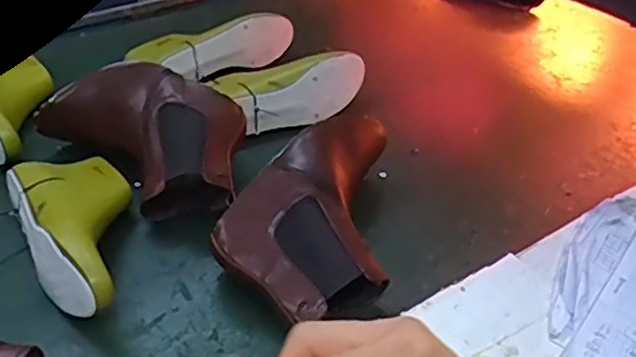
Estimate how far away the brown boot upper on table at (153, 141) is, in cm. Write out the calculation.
Edges: (81, 77), (232, 200)
Actual span ~ 21.9 cm
Apparent span = sqrt((232 - 81)**2 + (200 - 77)**2) = 195 px
Focal length ~ 630 px
Distance = focal length * actual span / apparent span = 630 * 21.9 / 195 = 70.8 cm
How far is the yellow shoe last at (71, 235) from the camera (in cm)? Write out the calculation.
Edges: (85, 159), (85, 317)
Actual span ~ 15.9 cm
Apparent span = 317 - 159 = 158 px
Distance = focal length * actual span / apparent span = 630 * 15.9 / 158 = 63.4 cm
